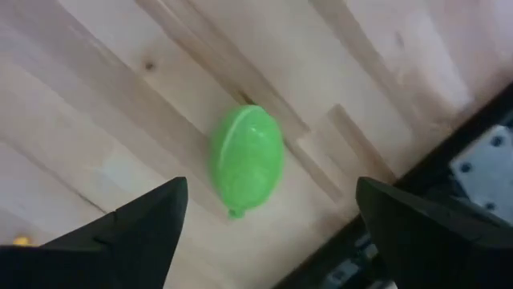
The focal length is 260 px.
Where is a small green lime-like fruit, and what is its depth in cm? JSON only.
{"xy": [246, 157], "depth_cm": 16.9}
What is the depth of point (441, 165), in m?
0.214
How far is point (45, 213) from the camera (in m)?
0.186
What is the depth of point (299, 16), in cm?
17.3
